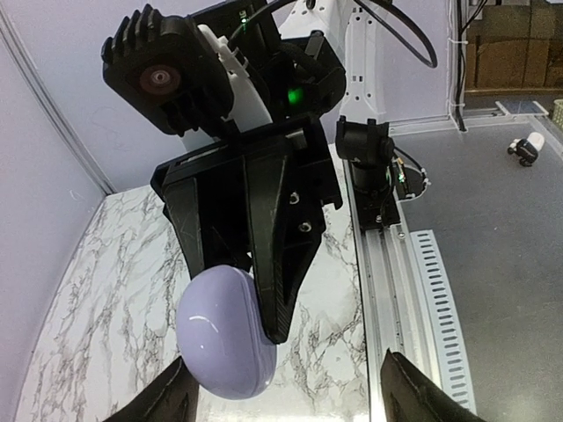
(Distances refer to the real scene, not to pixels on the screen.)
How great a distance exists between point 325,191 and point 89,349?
1.805 feet

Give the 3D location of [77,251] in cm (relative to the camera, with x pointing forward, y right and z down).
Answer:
(65.4, -55.8, 9.3)

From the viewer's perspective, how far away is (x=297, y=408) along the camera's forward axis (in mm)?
314

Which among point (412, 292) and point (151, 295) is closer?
point (412, 292)

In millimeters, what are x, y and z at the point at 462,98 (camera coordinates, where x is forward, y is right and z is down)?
(568, 405, -273)

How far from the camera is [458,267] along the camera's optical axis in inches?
15.04

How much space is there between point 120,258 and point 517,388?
745 mm

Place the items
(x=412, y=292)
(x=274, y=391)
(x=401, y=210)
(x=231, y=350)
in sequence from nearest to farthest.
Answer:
(x=231, y=350), (x=274, y=391), (x=412, y=292), (x=401, y=210)

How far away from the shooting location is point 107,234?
0.66 m

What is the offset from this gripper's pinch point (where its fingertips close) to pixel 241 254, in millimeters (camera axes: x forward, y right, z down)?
(75, -27, -32)

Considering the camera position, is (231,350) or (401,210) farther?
(401,210)

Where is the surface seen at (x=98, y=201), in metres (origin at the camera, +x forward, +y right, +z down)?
(0.798, -0.589, -0.048)

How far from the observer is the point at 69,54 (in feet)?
1.73

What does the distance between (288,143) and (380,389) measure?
1.043ft

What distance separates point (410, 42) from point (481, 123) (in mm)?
260

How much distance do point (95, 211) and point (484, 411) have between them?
99.5cm

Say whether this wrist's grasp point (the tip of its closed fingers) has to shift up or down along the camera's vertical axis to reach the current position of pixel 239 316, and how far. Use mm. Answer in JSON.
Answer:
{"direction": "up", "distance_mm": 21}

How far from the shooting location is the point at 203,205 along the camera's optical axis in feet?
0.45

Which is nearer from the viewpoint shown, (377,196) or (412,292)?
(412,292)

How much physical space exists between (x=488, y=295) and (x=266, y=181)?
1.249 ft

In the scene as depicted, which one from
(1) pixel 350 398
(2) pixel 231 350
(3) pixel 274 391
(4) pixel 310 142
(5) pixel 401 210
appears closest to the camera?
(2) pixel 231 350

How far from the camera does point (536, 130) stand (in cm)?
51.7

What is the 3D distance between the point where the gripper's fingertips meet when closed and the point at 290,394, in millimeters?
290

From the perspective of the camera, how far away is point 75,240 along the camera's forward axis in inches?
27.02

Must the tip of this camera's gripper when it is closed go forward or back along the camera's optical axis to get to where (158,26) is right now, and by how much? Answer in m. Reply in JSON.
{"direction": "back", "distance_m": 0.017}

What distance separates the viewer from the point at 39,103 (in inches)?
22.92

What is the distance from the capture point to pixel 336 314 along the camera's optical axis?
388 millimetres
